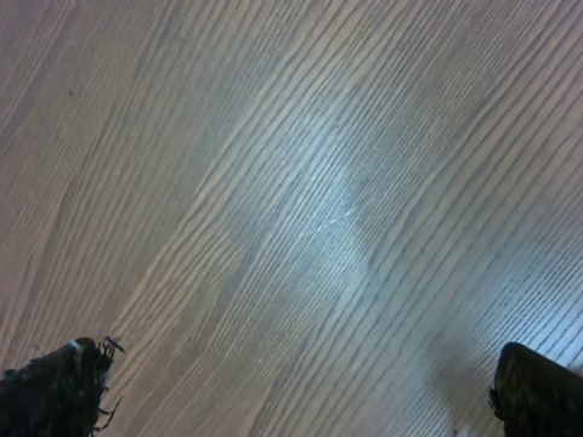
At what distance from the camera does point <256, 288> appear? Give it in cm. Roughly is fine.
37 cm.
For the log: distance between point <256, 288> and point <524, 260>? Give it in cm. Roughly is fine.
23 cm.
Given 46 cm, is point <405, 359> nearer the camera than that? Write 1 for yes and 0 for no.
1
